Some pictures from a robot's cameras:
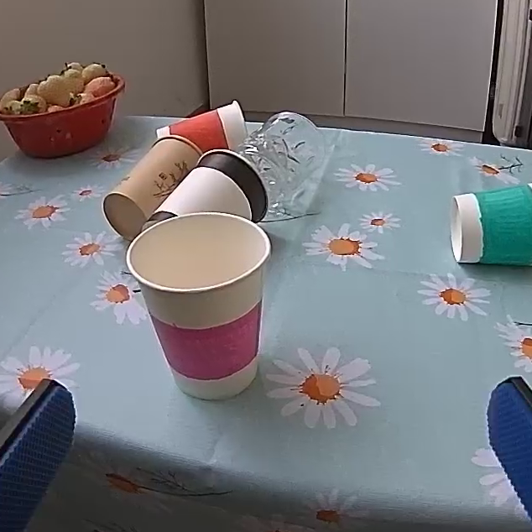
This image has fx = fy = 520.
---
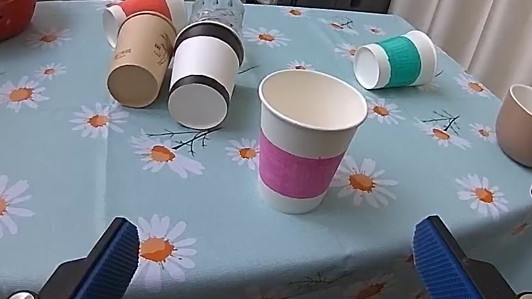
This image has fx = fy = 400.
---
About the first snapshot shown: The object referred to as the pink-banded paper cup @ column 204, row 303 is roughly 10.5 cm long.
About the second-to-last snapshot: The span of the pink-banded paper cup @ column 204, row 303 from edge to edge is 6.3 cm.
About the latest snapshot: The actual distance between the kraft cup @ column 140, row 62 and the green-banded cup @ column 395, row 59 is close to 29.1 cm.
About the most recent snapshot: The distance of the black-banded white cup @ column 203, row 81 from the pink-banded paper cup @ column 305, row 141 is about 12.6 cm.
